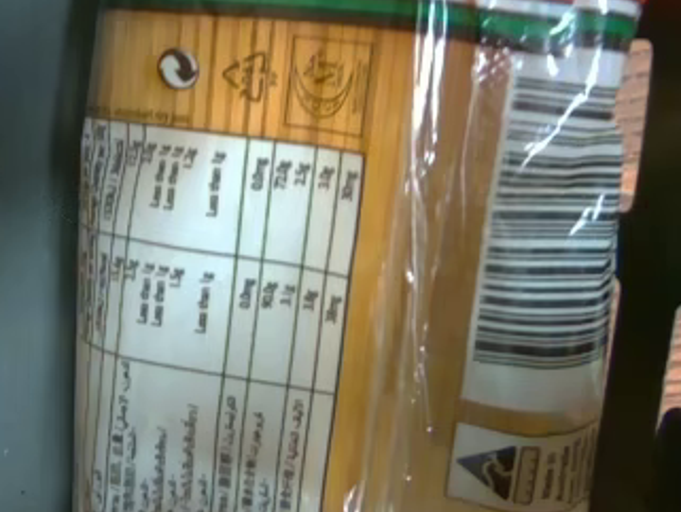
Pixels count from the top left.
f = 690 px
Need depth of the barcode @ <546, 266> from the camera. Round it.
8 centimetres
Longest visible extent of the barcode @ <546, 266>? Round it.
4 centimetres
